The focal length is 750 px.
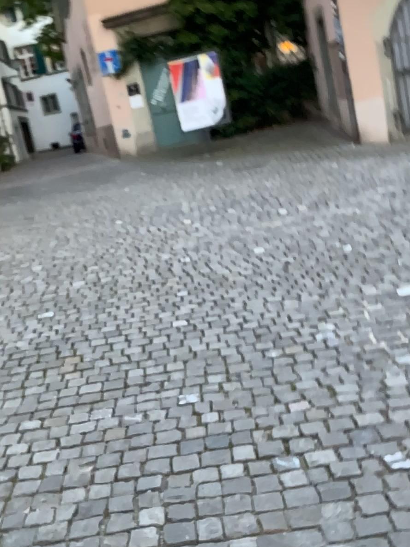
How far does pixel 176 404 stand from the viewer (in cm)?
336

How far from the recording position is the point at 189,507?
2.51m

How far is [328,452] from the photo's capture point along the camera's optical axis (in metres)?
2.73

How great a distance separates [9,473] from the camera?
2938 millimetres

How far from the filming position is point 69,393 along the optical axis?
367cm

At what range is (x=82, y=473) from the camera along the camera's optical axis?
2851 millimetres

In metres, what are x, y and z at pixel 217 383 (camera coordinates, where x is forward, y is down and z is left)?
(3.51, 0.51, -0.06)

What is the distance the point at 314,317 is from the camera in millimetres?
4192

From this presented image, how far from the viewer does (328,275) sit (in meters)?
4.92

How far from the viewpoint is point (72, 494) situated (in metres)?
2.71
